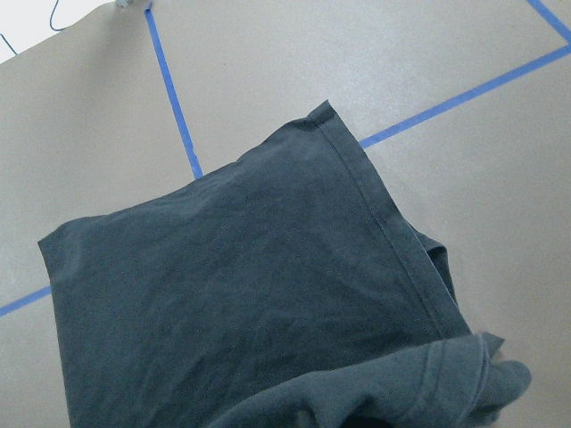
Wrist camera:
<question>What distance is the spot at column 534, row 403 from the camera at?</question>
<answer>~11.5 in.</answer>
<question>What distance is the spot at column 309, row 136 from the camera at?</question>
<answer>~16.8 in.</answer>
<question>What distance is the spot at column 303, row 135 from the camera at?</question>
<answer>~16.9 in.</answer>
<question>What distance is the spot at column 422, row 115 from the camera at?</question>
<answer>~16.0 in.</answer>
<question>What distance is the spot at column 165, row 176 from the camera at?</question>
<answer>~18.1 in.</answer>
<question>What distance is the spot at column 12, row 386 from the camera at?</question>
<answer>~15.9 in.</answer>
